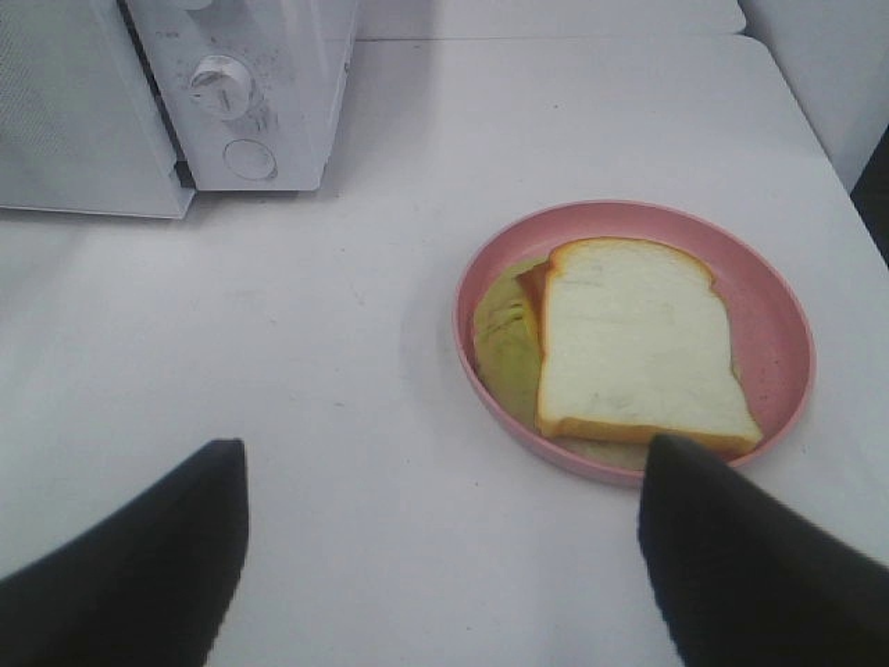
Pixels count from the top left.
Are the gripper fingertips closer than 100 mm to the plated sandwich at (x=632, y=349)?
No.
